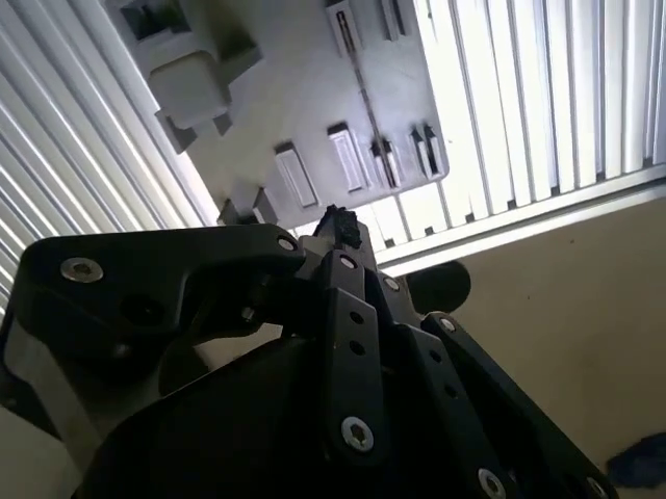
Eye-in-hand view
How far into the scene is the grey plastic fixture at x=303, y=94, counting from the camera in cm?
~32.2 cm
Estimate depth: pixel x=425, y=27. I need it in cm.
~30.4 cm
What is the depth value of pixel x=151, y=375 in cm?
~7.0 cm
